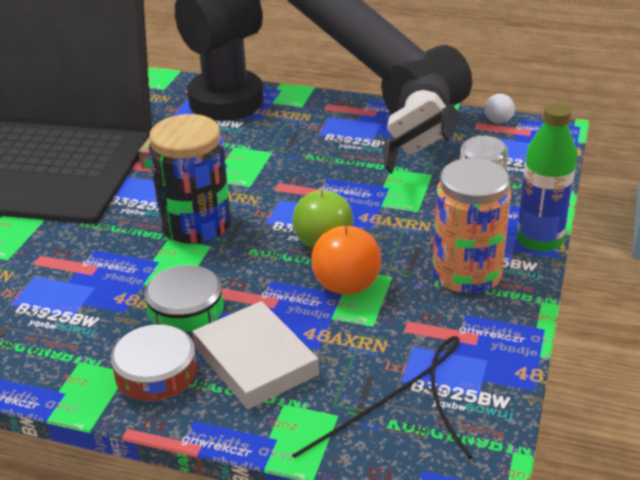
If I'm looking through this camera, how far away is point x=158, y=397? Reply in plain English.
In this image, the depth of point x=158, y=397 is roughly 97 cm.

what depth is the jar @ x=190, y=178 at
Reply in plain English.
The jar @ x=190, y=178 has a depth from the camera of 113 cm.

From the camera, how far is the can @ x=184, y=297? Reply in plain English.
The distance from the camera to the can @ x=184, y=297 comes out to 106 cm.

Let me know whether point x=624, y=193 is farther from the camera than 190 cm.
yes

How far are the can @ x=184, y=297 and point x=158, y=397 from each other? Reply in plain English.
The 3D distance between the can @ x=184, y=297 and point x=158, y=397 comes to 13 cm.

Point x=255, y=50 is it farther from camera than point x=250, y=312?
yes

